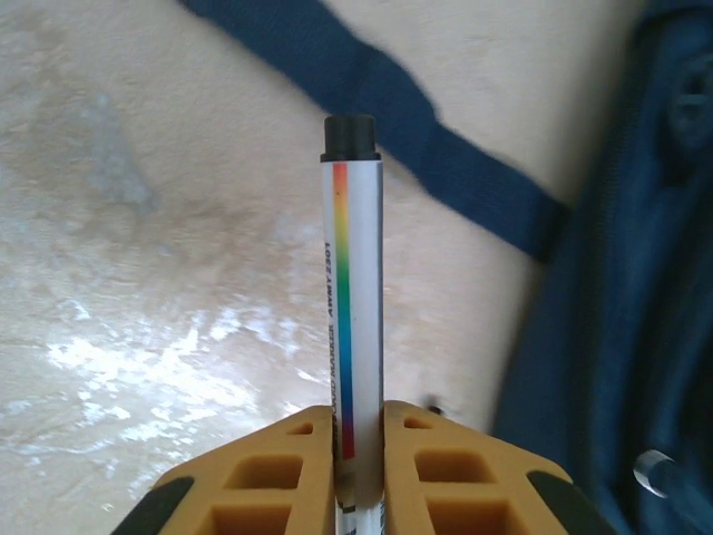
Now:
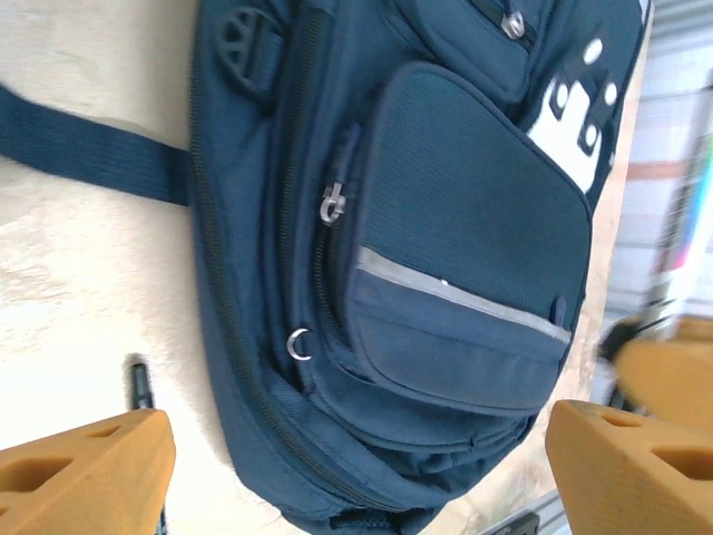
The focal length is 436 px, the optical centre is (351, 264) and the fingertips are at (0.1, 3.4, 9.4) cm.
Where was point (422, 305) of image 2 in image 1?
out of view
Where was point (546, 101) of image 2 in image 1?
out of view
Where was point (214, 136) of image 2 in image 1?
[623, 197]
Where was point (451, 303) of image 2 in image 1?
out of view
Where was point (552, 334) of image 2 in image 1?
out of view
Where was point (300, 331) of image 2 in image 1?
[658, 457]
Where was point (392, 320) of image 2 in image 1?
out of view
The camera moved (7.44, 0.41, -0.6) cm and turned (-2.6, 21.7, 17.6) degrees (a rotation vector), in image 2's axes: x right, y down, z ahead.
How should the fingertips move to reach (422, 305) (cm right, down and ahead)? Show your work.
In image 1: out of view, so can't triangulate
Depth by eye: about 19.9 cm
Right of the camera = (x - centre x) * depth / focal length = (422 - 351) * 19.9 / 436 = 3.2 cm
Down from the camera = (y - centre y) * depth / focal length = (305 - 264) * 19.9 / 436 = 1.9 cm
From the fingertips = (right, down, depth) - fingertips = (3.2, 1.9, 19.9) - (0.1, 3.4, 9.4) = (3.1, -1.5, 10.5) cm
Would closing now pinch that exact spot? no
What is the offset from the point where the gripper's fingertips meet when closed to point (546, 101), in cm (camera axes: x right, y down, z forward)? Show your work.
In image 1: out of view, so can't triangulate
Depth by eye: about 26.9 cm
Right of the camera = (x - centre x) * depth / focal length = (546 - 351) * 26.9 / 436 = 12.0 cm
Down from the camera = (y - centre y) * depth / focal length = (101 - 264) * 26.9 / 436 = -10.1 cm
From the fingertips = (right, down, depth) - fingertips = (12.0, -10.1, 26.9) - (0.1, 3.4, 9.4) = (11.9, -13.5, 17.5) cm
Would closing now pinch that exact spot? no
